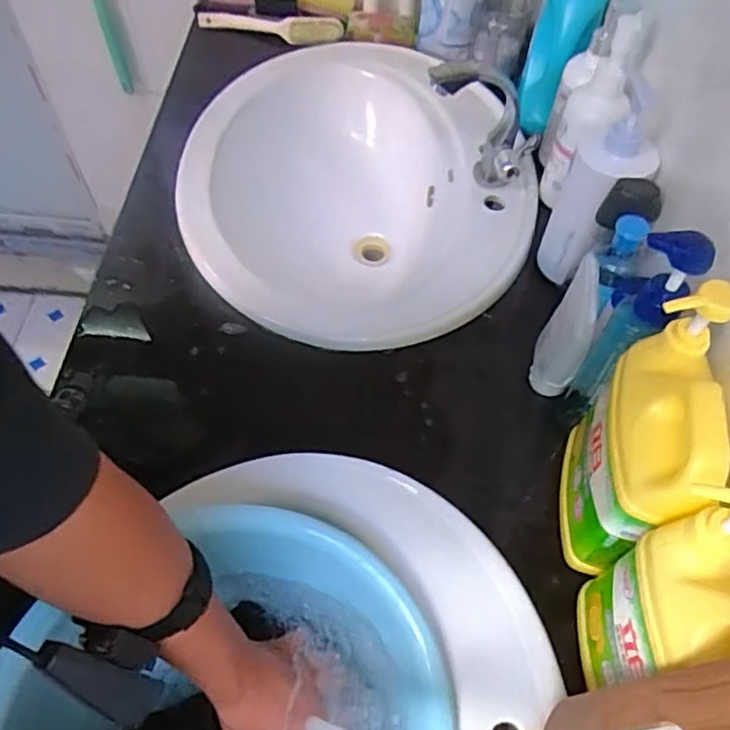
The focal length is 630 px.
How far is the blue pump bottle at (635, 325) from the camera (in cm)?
55.8
